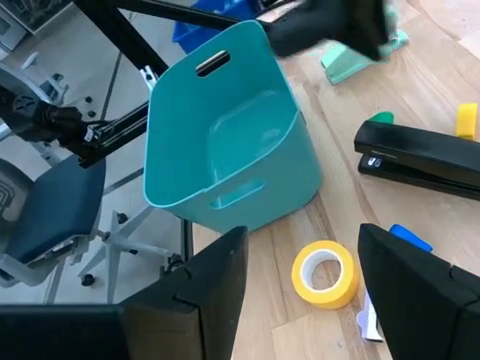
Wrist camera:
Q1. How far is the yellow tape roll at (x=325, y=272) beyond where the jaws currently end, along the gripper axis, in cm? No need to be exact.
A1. About 18 centimetres

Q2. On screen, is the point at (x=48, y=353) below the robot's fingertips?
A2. Yes

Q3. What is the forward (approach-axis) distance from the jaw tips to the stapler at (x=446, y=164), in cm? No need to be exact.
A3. About 18 centimetres

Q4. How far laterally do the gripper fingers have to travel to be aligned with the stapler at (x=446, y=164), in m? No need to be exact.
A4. Right: 0.14 metres

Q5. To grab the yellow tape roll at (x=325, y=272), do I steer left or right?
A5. Right

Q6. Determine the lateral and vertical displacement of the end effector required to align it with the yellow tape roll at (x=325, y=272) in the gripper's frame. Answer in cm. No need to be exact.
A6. Right: 4 centimetres, down: 15 centimetres

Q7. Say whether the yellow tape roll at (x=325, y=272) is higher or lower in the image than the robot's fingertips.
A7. Lower

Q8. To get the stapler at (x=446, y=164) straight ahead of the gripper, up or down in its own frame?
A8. Down

